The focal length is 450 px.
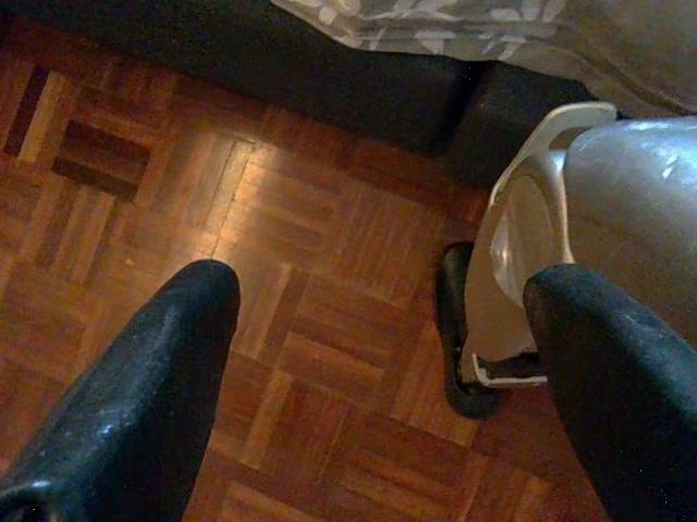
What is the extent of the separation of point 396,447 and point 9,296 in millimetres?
562

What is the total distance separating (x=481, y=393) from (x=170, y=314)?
52.0cm

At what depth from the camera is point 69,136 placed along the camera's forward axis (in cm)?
60.8

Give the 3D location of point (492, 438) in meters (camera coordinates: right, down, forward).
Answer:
(0.177, 0.234, 0.559)

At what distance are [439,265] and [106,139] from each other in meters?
0.48

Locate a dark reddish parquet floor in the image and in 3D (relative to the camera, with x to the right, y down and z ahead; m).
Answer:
[261,294], at (-0.119, 0.052, 0.580)

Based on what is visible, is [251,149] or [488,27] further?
[251,149]

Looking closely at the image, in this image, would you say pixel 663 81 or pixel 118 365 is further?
pixel 663 81

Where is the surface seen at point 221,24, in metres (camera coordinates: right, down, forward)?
(-0.105, -0.183, 0.354)

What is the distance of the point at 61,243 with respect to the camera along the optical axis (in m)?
0.60

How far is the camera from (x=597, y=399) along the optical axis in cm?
7.6

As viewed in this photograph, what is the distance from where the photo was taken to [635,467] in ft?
0.22

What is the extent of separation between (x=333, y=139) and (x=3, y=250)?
481mm

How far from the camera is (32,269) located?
0.60 metres

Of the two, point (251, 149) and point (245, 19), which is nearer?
point (245, 19)

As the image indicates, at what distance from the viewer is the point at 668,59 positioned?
214 millimetres

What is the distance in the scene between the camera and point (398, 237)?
1.861ft

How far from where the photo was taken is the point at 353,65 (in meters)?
0.33
